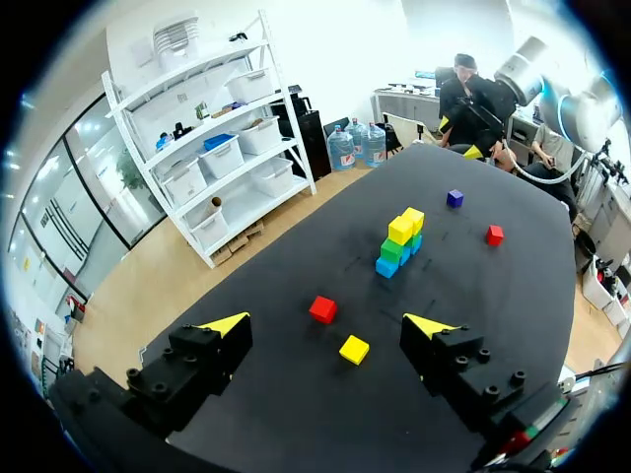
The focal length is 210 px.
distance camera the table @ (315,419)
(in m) 0.21 meters.
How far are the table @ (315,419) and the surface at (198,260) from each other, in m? 1.76 meters.
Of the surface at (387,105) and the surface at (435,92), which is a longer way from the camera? The surface at (387,105).
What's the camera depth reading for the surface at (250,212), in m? 1.60 meters.
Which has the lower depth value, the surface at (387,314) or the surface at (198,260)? The surface at (387,314).
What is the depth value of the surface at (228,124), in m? 1.43 meters.
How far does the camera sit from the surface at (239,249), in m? 1.58 meters.
